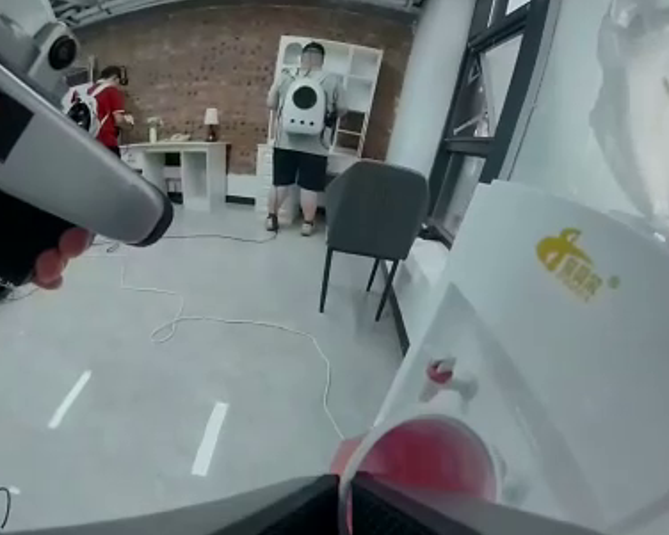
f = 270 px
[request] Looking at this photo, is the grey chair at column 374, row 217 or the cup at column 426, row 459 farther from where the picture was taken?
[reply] grey chair
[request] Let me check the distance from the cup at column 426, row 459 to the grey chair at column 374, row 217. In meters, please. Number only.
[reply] 1.11
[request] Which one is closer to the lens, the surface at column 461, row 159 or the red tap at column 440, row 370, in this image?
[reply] red tap at column 440, row 370
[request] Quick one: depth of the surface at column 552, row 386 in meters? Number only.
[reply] 0.11
